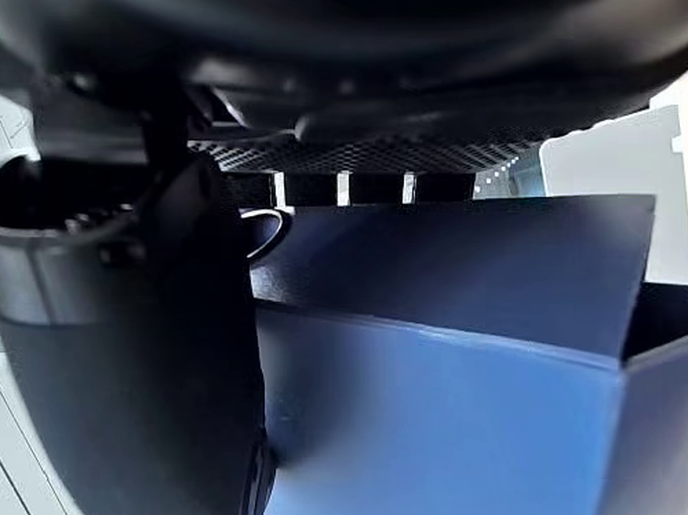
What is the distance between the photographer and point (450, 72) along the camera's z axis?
0.049 meters

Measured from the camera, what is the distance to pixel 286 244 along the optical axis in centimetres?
9.8

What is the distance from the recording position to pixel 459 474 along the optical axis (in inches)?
2.61

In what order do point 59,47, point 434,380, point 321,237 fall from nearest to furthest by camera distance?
point 59,47 < point 434,380 < point 321,237

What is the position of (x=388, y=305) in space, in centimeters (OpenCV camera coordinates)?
(0.7, 0.8, 6.9)

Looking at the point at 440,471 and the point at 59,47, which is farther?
the point at 440,471

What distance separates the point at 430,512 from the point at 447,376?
0.029 metres

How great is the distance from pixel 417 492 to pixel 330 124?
0.205 feet

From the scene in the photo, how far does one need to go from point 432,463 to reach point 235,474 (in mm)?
32

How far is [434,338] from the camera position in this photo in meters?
0.062

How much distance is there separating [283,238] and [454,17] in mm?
65

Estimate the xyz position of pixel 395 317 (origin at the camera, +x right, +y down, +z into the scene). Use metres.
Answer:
(0.008, 0.009, 0.066)

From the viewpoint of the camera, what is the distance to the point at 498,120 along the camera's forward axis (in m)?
0.056

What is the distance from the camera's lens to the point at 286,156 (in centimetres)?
9.1

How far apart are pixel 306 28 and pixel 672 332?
72 millimetres

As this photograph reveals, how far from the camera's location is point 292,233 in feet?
0.334

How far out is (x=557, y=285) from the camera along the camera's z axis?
0.217ft

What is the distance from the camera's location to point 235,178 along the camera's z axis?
0.107 m

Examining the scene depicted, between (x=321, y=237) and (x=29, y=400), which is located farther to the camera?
(x=321, y=237)

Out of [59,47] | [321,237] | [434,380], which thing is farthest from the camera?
[321,237]

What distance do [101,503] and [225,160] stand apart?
6.9cm

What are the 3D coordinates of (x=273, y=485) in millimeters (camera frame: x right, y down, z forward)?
(-16, 51, 89)

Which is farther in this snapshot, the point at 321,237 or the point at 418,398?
the point at 321,237
